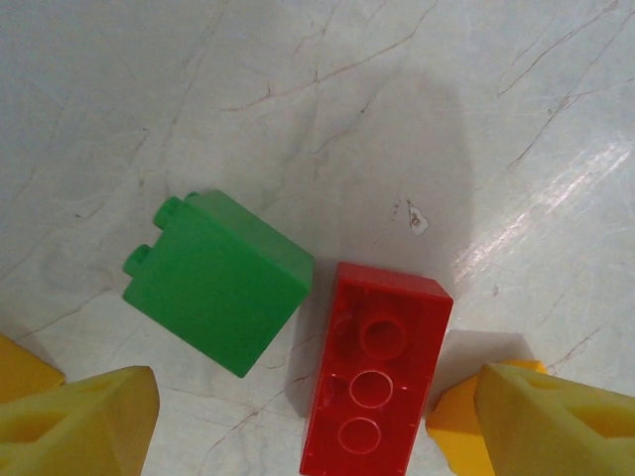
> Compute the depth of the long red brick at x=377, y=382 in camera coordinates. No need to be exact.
around 11 cm
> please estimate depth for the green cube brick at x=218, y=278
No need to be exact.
around 10 cm
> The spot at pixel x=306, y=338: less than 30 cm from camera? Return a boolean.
true
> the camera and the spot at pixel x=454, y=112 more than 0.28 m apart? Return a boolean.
false
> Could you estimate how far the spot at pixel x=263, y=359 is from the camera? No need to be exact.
around 14 cm
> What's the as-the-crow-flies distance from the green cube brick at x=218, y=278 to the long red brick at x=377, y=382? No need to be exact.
around 6 cm
